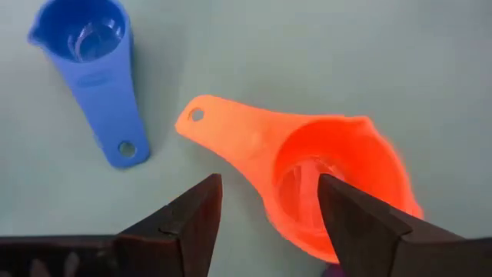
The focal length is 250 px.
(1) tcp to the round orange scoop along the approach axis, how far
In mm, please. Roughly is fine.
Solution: 34 millimeters
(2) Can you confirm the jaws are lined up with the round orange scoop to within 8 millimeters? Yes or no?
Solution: no
